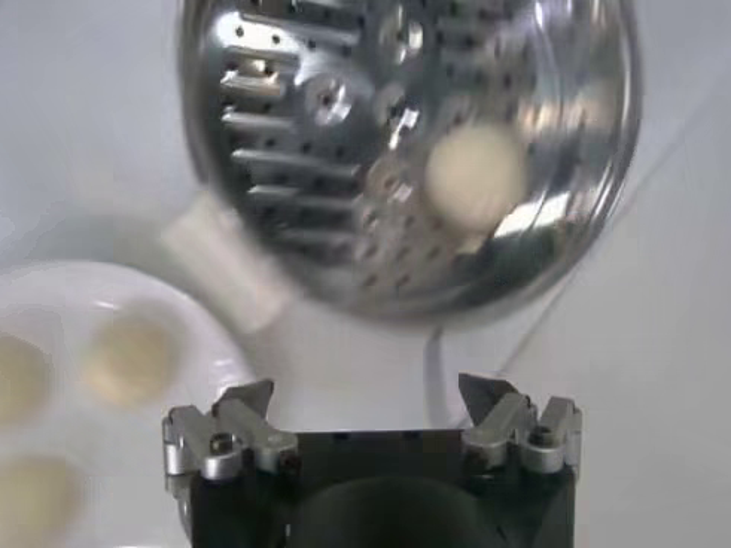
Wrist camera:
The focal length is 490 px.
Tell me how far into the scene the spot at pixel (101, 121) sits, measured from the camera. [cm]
43.2 centimetres

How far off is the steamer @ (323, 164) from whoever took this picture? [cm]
34.3 centimetres

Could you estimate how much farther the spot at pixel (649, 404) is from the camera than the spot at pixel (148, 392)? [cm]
17.8 centimetres

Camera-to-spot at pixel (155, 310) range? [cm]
44.4 centimetres

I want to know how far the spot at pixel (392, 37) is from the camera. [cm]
35.1 centimetres

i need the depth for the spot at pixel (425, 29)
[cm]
35.9 centimetres

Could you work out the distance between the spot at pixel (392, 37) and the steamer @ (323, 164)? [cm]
10.4 centimetres

